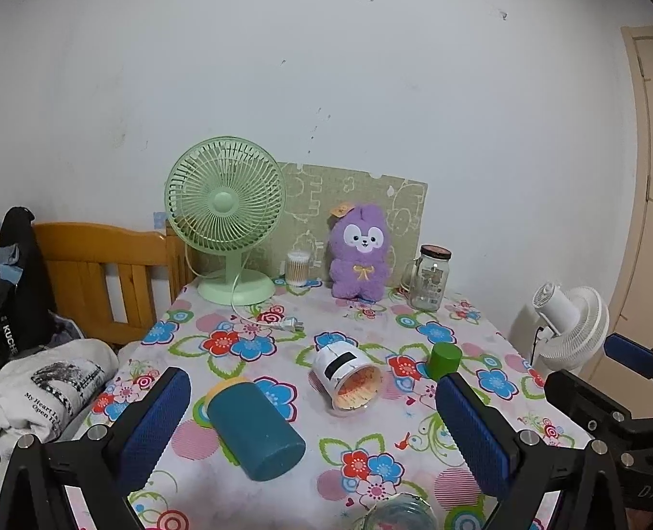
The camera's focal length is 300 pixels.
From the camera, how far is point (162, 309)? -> I'd say 734 millimetres.
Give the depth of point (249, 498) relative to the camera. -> Roughly 205 millimetres from the viewpoint.
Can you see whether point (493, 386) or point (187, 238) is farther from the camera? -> That would be point (187, 238).
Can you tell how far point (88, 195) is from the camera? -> Point (88, 195) sits about 615 millimetres away.
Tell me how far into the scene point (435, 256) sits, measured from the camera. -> 616 millimetres from the camera.
